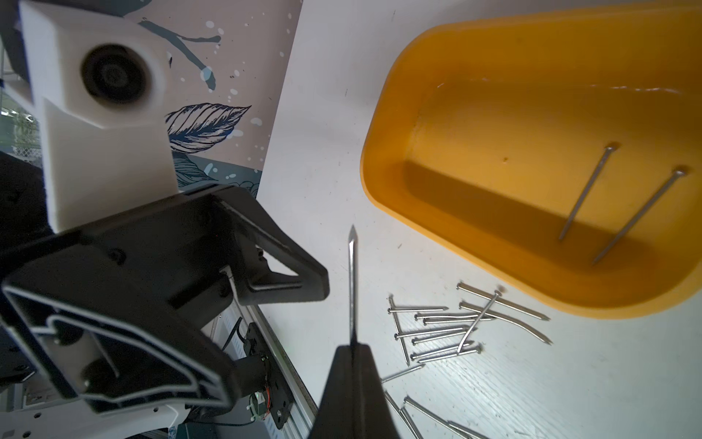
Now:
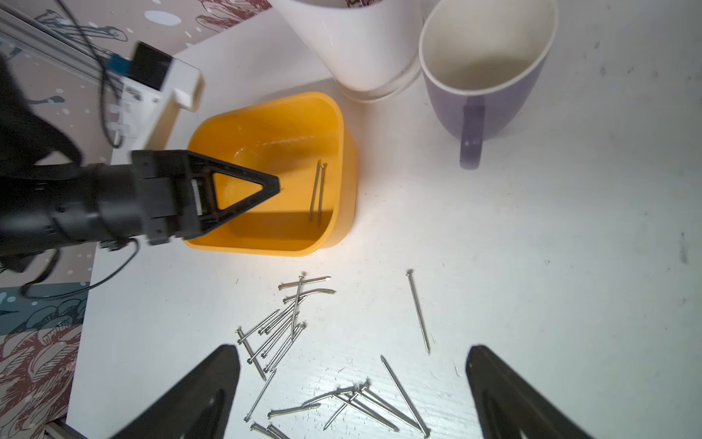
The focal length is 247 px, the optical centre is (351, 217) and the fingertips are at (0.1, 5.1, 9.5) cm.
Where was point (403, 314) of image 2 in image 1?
out of view
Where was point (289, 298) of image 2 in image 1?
[468, 306]
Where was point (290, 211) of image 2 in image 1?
[512, 198]
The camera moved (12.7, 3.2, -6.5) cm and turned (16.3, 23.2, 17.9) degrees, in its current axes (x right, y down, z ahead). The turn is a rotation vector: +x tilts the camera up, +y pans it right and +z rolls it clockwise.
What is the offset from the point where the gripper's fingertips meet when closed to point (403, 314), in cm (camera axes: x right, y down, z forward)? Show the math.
Match in image 1: out of view, so can't triangulate
Depth ≈ 25.9 cm
Right of the camera ≈ 5.5 cm
Down from the camera ≈ 9.5 cm
Offset = (right, down, depth) − fingertips = (5.5, 9.5, 25.9) − (0.1, 5.1, 9.5) = (5.4, 4.4, 16.4) cm
Would the fingertips close on that exact spot? no
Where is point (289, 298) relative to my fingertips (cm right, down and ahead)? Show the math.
Match in image 1: (468, 306)
Lens distortion: small
Without the rotation = (468, 306) rotated by (-16.3, -23.2, -17.9) degrees = (400, 351)
Parallax in x = 400 − 289 = 111 px
Pixels from centre = 400 − 351 = 49 px
Depth = (focal length × move right − pixels from centre × move ahead) ÷ parallax = (247 × 12.7 − 49 × (-6.5)) ÷ 111 = (3136.9 − (-318.5)) ÷ 111 = 3455.4 ÷ 111 = 31.1 cm
Right of the camera ≈ -7.9 cm
Down from the camera ≈ 9.6 cm
Offset = (right, down, depth) − fingertips = (-7.9, 9.6, 31.1) − (0.1, 5.1, 9.5) = (-8.0, 4.5, 21.6) cm
Would the fingertips close on that exact spot? no
